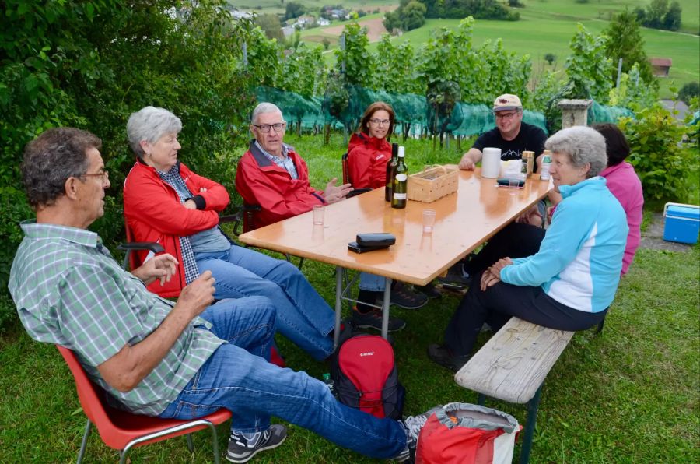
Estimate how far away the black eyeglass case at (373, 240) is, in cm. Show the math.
Edge pixels: (355, 240), (395, 239)
Physical size ~ 17.0 cm
Apparent size = sqrt((395 - 355)**2 + (240 - 239)**2) = 40 px
Focal length ~ 540 px
Depth = focal length * physical size / apparent size = 540 * 17.0 / 40 = 229.5 cm
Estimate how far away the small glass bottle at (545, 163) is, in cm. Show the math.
Edge pixels: (546, 150), (545, 180)
Physical size ~ 21.2 cm
Apparent size = sqrt((546 - 545)**2 + (180 - 150)**2) = 30 px
Depth = focal length * physical size / apparent size = 540 * 21.2 / 30 = 381.6 cm
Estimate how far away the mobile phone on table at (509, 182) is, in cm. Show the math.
Edge pixels: (496, 181), (524, 183)
Physical size ~ 18.7 cm
Apparent size = sqrt((524 - 496)**2 + (183 - 181)**2) = 28 px
Depth = focal length * physical size / apparent size = 540 * 18.7 / 28 = 360.6 cm
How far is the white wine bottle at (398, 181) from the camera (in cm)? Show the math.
Edge pixels: (401, 146), (398, 208)
Physical size ~ 34.9 cm
Apparent size = sqrt((401 - 398)**2 + (208 - 146)**2) = 62 px
Depth = focal length * physical size / apparent size = 540 * 34.9 / 62 = 304.0 cm
